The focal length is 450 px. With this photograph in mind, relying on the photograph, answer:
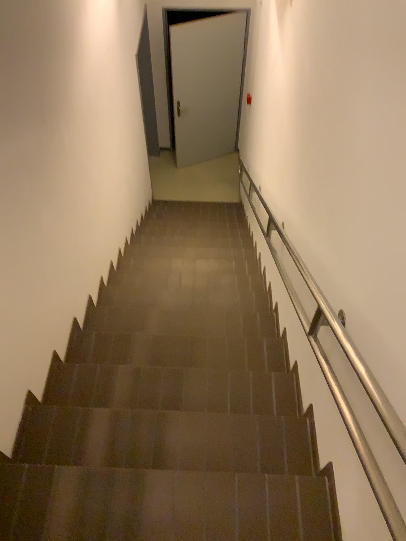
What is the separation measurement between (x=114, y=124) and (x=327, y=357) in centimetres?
254

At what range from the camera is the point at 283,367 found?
235 cm

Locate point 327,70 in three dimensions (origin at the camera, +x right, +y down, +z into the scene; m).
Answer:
(0.49, -0.75, 1.73)

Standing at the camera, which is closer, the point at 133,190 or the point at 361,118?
the point at 361,118

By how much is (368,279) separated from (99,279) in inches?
86.3

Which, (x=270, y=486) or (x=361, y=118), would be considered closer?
(x=361, y=118)

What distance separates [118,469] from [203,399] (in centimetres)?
56

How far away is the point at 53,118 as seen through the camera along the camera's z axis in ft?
6.82

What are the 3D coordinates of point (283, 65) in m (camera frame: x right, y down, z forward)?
(0.52, -1.27, 2.85)

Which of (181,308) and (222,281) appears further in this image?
(222,281)

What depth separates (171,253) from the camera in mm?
3904

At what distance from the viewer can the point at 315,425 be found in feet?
5.88

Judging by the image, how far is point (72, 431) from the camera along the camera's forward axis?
72.4 inches

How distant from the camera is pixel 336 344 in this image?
5.18 feet

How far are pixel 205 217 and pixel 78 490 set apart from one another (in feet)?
12.2

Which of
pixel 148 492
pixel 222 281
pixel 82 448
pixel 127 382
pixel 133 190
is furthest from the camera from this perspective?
pixel 133 190

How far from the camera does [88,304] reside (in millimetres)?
2812

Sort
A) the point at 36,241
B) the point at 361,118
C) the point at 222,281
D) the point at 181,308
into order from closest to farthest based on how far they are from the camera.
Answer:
the point at 361,118, the point at 36,241, the point at 181,308, the point at 222,281

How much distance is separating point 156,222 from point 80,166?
2.27m

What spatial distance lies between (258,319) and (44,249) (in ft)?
4.60

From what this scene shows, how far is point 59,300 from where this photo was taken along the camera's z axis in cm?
223

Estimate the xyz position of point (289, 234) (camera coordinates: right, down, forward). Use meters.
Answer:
(0.48, -0.17, 2.48)

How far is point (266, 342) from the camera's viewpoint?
2576 millimetres
